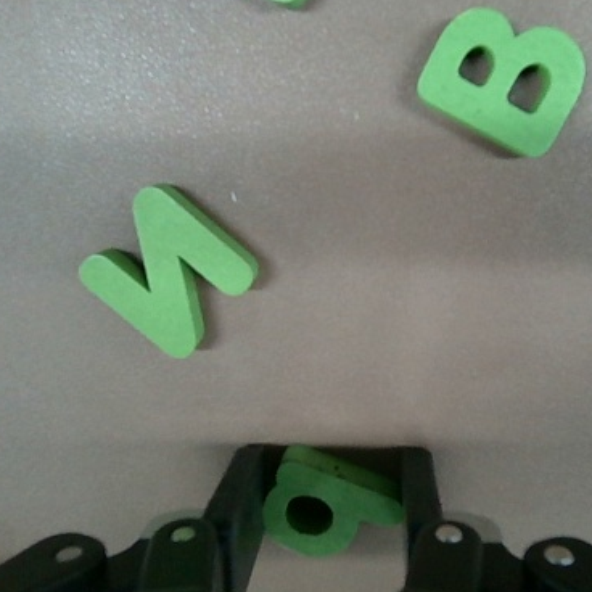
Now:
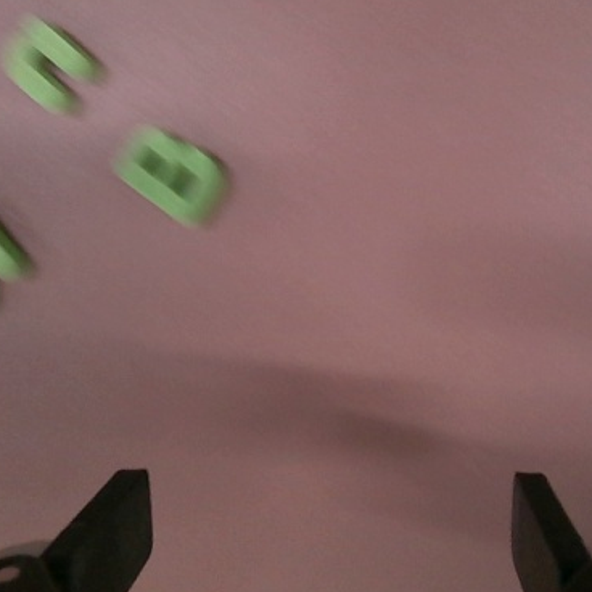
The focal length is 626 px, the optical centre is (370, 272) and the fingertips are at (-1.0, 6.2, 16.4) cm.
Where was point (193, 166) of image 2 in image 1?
[549, 58]
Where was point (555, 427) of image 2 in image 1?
out of view
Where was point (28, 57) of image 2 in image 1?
out of view
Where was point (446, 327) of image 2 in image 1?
out of view
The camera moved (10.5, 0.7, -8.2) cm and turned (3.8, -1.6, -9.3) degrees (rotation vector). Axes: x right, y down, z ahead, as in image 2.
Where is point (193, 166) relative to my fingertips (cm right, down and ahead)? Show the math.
In image 1: (549, 58)
Lens distortion: small
Without the rotation = (549, 58) rotated by (-3.8, 1.6, 9.3) degrees = (593, 134)
Disparity in x = 593 - 193 = 400 px
Pixels from centre = 593 - 370 = 223 px
Depth = (focal length × move right - pixels from centre × move ahead) / disparity = (626 × 10.5 - 223 × (-8.2)) / 400 = (6573 - (-1828.6)) / 400 = 8401.6 / 400 = 21.0 cm
Right of the camera = (x - centre x) × depth / focal length = (193 - 370) × 21.0 / 626 = -5.9 cm
Down from the camera = (y - centre y) × depth / focal length = (166 - 272) × 21.0 / 626 = -3.6 cm
Offset = (right, down, depth) - fingertips = (-5.9, -3.6, 21.0) - (-1.0, 6.2, 16.4) = (-4.9, -9.8, 4.6) cm
Between the fingers? no
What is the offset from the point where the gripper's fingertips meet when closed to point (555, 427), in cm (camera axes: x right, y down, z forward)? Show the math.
In image 1: out of view, so can't triangulate
Depth by eye ≈ 22.0 cm
Right of the camera = (x - centre x) × depth / focal length = (555 - 370) × 22.0 / 626 = 6.5 cm
Down from the camera = (y - centre y) × depth / focal length = (427 - 272) × 22.0 / 626 = 5.4 cm
Offset = (right, down, depth) - fingertips = (6.5, 5.4, 22.0) - (-1.0, 6.2, 16.4) = (7.5, -0.8, 5.6) cm
Between the fingers? no
